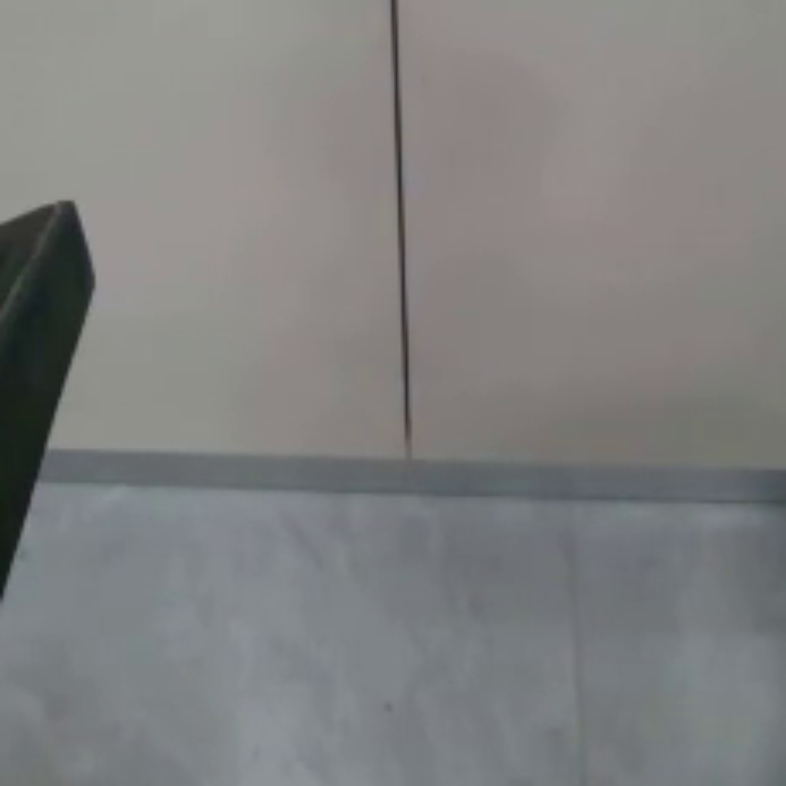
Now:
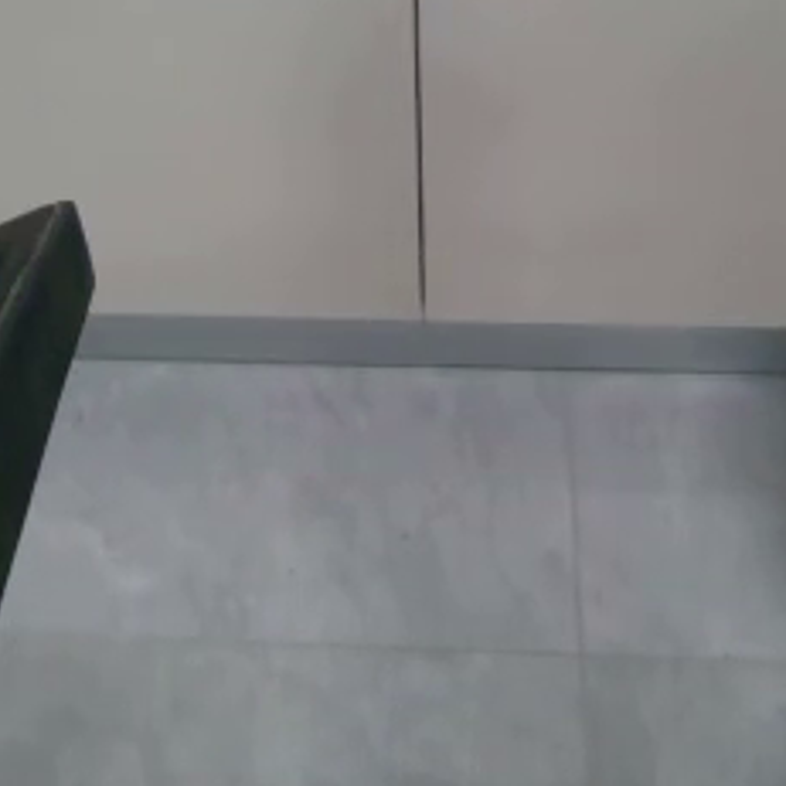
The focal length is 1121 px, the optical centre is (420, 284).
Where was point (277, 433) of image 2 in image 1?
[246, 575]
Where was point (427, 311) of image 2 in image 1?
[414, 449]
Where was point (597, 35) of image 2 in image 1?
[613, 166]
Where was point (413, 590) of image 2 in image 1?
[396, 775]
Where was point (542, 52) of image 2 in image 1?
[548, 184]
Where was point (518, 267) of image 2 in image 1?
[519, 405]
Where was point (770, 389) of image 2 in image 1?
out of view
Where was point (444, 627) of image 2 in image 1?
out of view
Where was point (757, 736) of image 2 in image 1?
out of view
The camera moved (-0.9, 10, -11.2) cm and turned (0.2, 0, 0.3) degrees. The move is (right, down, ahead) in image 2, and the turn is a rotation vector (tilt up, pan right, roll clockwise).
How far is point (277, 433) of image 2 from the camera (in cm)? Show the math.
Match in image 1: (246, 575)
Lens distortion: small
Corrected for the turn = (246, 575) rotated by (-0.2, 0, -0.3) degrees = (247, 580)
Disparity in y = 580 - 433 = 147 px
Pixels from centre = 580 - 284 = 296 px
Depth = (focal length × move down - pixels from centre × move ahead) / disparity = (1121 × 10 - 296 × (-11.2)) / 147 = (11210 - (-3315.2)) / 147 = 14525.2 / 147 = 98.8 cm
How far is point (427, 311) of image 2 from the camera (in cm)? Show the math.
Match in image 1: (414, 449)
Lens distortion: small
Corrected for the turn = (414, 449) rotated by (-0.2, 0, -0.3) degrees = (415, 453)
Disparity in y = 453 - 311 = 142 px
Pixels from centre = 453 - 284 = 169 px
Depth = (focal length × move down - pixels from centre × move ahead) / disparity = (1121 × 10 - 169 × (-11.2)) / 142 = (11210 - (-1892.8)) / 142 = 13102.8 / 142 = 92.3 cm
